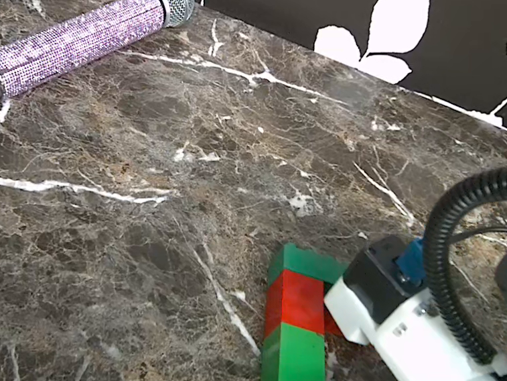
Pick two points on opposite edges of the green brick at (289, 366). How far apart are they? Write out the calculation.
True span ~ 4.0 cm
Endpoints: (262, 365), (324, 369)
Span in pixels = sqrt((324 - 262)**2 + (369 - 365)**2) = 62 px
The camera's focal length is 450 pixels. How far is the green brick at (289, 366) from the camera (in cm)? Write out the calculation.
Depth = focal length * true span / span in pixels = 450 * 4.0 / 62 = 29.0 cm
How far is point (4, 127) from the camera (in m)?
0.357
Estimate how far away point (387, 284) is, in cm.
21.9
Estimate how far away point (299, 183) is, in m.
0.428
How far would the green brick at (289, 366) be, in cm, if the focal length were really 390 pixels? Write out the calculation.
Depth = focal length * true span / span in pixels = 390 * 4.0 / 62 = 25.2 cm
